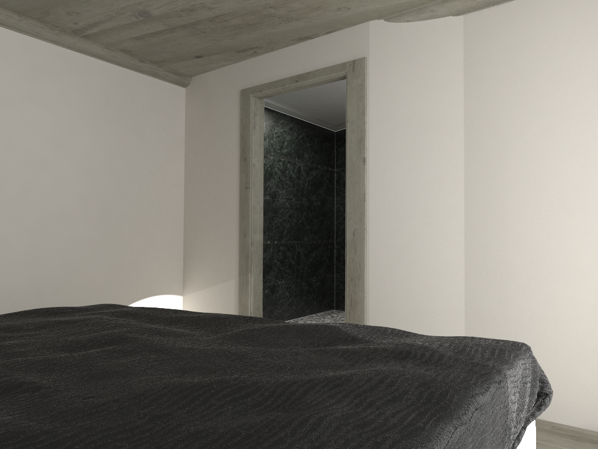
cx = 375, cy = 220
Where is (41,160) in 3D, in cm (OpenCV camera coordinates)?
(-265, -48, 404)

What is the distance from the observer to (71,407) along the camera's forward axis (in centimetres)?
103

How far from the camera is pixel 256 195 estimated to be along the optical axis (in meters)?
4.70

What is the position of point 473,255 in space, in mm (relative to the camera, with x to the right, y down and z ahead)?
(668, 239, 3486)

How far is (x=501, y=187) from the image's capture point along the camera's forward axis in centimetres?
338

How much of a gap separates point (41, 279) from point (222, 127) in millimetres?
2020

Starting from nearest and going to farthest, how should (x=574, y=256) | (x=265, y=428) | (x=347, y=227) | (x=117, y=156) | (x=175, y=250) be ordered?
(x=265, y=428) → (x=574, y=256) → (x=347, y=227) → (x=117, y=156) → (x=175, y=250)

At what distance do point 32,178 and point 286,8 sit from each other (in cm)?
238

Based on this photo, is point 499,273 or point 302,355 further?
point 499,273

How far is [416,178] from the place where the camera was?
146 inches

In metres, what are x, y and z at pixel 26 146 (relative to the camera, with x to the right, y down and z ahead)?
(-2.70, -0.57, 3.94)

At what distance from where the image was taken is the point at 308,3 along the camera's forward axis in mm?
3625

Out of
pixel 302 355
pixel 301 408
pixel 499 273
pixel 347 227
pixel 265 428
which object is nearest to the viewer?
pixel 265 428

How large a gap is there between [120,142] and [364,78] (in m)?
2.40

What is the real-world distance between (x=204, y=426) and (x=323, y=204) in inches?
269

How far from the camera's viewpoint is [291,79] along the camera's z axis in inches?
173

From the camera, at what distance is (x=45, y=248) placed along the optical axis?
160 inches

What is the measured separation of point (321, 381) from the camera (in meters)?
1.19

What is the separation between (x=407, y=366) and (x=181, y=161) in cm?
459

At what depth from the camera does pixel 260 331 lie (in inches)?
71.9

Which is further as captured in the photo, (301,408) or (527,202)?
(527,202)

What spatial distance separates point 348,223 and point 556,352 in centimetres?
175

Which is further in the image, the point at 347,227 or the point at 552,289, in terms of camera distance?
the point at 347,227
